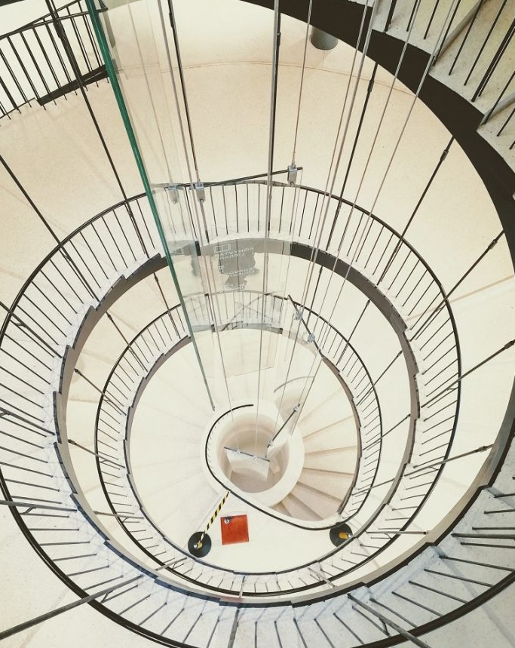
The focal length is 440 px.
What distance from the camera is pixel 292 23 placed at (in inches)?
254

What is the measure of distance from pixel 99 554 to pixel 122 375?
2813 mm

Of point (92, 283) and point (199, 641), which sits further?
point (92, 283)

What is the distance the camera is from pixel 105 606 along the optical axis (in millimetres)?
3135

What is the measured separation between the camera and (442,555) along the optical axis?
122 inches

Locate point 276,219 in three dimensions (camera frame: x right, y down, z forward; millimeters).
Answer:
(181, -1006, 4183)

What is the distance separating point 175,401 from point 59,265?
3168mm

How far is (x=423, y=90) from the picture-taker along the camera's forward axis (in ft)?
9.79

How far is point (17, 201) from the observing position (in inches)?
214

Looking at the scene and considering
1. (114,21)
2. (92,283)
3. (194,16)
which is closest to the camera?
(114,21)

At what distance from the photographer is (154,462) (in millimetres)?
6741

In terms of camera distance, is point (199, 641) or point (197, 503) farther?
point (197, 503)

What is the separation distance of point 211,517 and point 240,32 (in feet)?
23.5

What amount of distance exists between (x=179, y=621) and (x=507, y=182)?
3851 mm

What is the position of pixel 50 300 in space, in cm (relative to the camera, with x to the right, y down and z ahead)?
(-211, -24, 445)

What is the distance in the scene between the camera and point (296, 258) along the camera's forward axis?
597 cm

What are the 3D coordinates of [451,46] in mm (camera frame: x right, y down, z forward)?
(1235, -1768, 2765)

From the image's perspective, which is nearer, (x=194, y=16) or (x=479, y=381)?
(x=479, y=381)

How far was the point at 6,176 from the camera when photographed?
5540mm

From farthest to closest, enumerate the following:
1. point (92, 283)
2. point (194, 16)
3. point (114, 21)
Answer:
point (194, 16), point (92, 283), point (114, 21)

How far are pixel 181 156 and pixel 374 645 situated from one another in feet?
15.4

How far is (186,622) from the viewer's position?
128 inches

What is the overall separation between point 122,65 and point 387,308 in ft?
13.9
